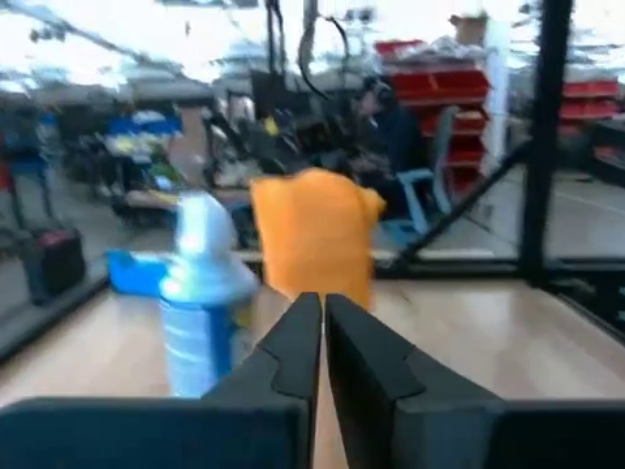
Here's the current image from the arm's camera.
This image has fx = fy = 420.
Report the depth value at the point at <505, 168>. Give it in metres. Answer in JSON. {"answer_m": 0.691}
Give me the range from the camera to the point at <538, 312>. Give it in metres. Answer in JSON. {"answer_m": 0.622}
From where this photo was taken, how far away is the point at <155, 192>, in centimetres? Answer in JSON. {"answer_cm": 234.5}
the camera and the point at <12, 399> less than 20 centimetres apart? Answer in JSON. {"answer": false}
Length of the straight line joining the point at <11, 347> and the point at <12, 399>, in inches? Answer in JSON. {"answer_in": 4.0}
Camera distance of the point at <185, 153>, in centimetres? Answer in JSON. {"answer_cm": 252.6}
